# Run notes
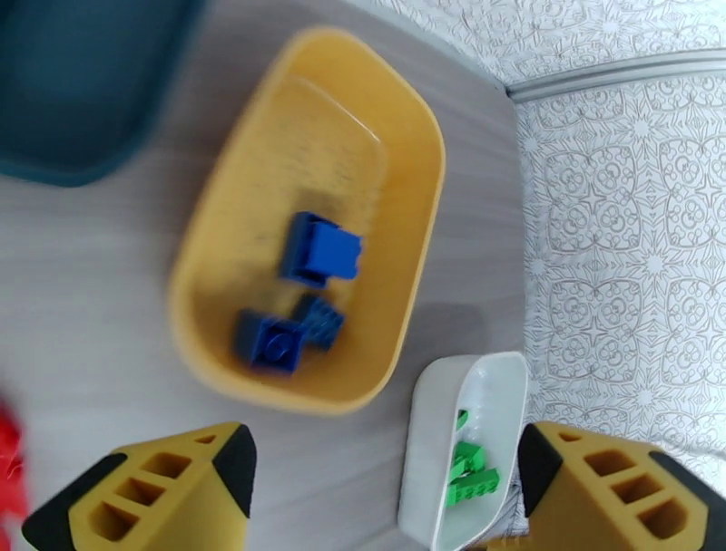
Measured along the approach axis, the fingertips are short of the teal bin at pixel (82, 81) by 14 cm.
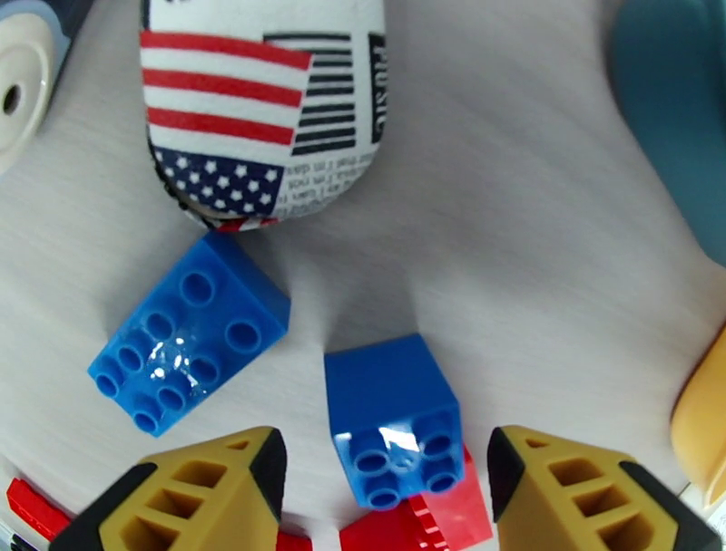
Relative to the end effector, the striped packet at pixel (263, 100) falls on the left.
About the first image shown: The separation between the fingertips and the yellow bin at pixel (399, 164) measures 27 cm.
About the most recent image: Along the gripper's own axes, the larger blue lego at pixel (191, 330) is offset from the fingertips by 5 cm to the left, 3 cm up and 1 cm forward.
